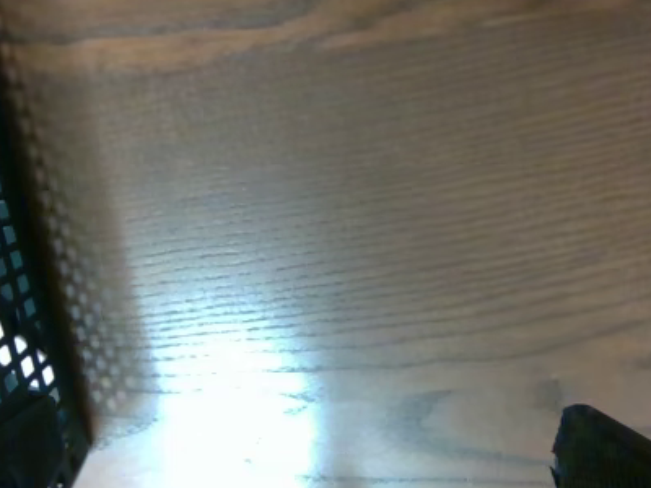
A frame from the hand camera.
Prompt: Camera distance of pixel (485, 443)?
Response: 29.1 cm

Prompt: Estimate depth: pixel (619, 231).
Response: 26.3 cm

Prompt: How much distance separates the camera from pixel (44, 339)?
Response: 25.9 cm

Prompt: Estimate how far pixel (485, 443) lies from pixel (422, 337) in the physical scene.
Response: 7.2 cm

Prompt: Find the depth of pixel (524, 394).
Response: 28.4 cm

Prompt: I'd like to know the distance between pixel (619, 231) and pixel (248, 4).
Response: 20.8 cm

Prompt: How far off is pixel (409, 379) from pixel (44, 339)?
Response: 18.9 cm

